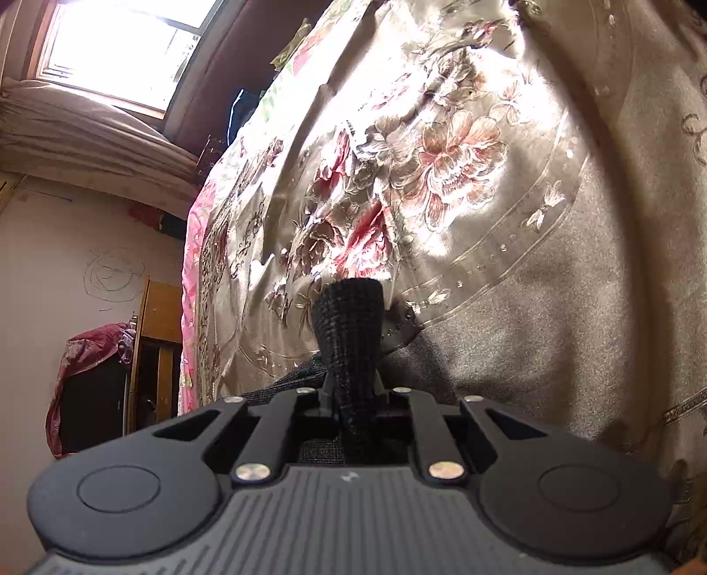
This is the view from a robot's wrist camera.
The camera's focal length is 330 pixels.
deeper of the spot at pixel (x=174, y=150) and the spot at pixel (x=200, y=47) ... The spot at pixel (x=174, y=150)
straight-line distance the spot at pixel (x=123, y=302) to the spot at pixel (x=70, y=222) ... 0.8 meters
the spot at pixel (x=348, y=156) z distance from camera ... 0.4 meters
